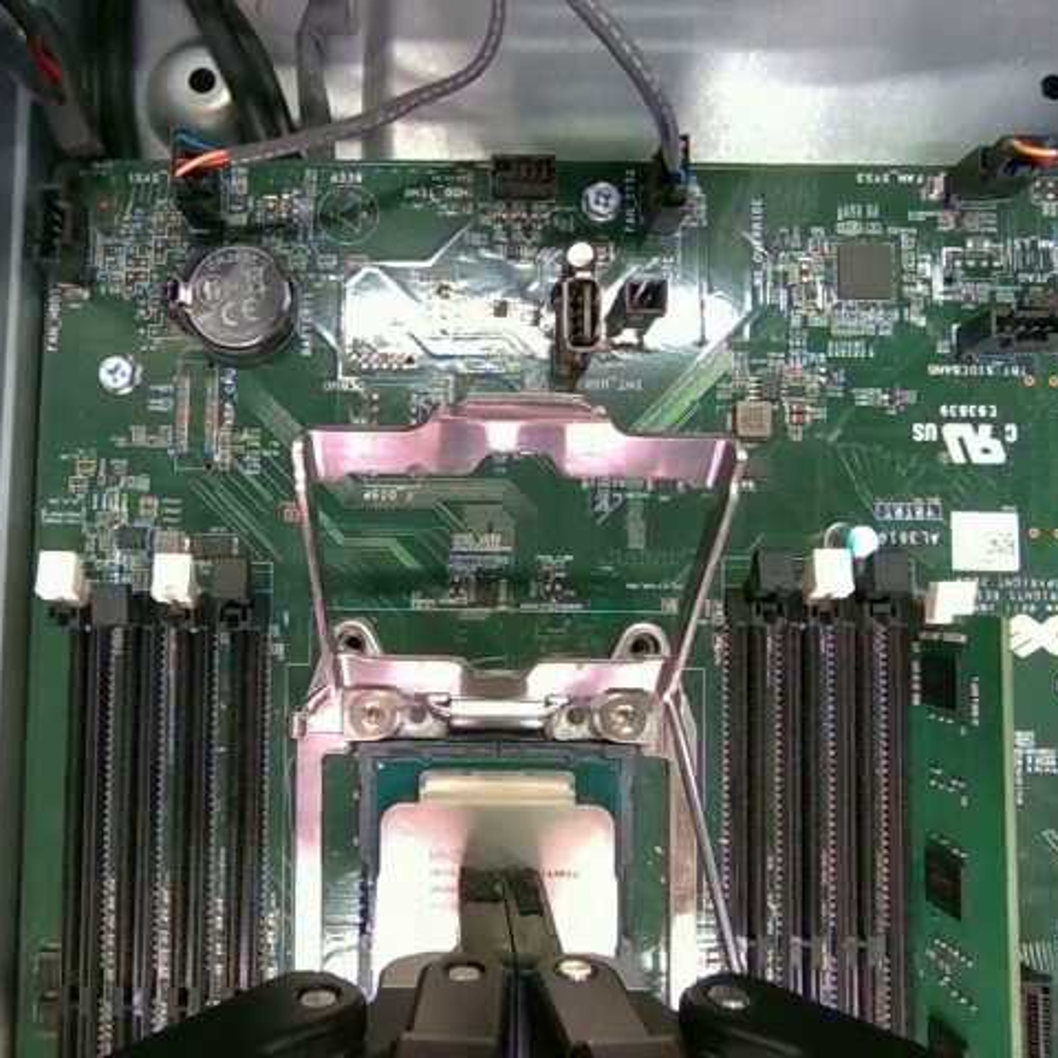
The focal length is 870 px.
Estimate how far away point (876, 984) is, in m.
0.16
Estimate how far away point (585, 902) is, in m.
0.16
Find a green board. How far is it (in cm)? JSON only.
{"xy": [422, 276], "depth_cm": 17.2}
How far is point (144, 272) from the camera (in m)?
0.17
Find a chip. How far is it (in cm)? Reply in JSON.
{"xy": [862, 263], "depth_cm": 17.1}
